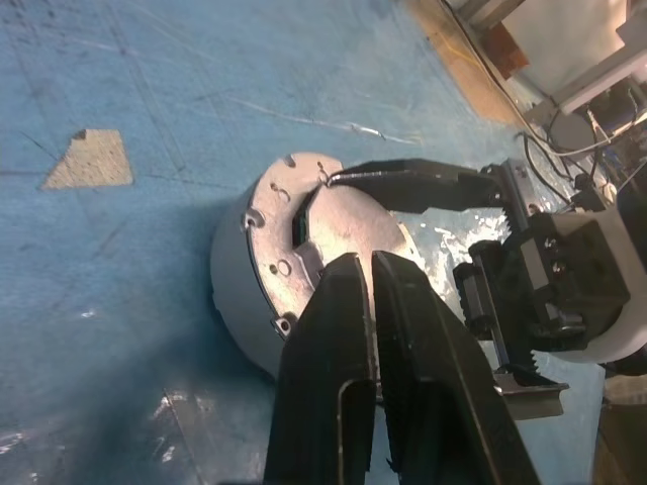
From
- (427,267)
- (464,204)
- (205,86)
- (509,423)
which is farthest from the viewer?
(427,267)

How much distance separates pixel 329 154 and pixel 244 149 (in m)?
0.069

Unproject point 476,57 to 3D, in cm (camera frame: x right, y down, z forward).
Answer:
(30.8, -38.0, 80.8)

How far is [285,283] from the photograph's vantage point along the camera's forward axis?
0.124 metres

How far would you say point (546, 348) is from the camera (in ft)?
0.504

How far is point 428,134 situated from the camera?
1.298 feet

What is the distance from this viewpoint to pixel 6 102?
0.419 ft

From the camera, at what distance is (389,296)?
0.081 m

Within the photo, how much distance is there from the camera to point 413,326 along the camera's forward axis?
70mm

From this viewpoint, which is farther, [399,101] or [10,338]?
[399,101]

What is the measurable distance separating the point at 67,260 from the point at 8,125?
0.049 m

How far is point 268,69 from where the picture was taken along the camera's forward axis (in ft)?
0.820

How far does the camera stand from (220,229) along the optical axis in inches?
5.56

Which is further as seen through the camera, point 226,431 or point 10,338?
point 226,431

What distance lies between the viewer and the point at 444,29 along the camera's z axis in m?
0.740

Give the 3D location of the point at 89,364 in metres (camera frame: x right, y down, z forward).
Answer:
(-0.065, 0.034, 0.108)

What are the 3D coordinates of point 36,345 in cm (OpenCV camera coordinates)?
(-7.5, 2.7, 10.3)

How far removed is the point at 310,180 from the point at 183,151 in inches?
2.35

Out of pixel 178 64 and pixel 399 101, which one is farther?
pixel 399 101

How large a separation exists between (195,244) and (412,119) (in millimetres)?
298

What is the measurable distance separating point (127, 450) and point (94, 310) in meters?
0.040

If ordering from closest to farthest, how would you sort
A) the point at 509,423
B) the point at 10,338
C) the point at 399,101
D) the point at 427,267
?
the point at 509,423 < the point at 10,338 < the point at 427,267 < the point at 399,101

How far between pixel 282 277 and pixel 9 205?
0.082 meters
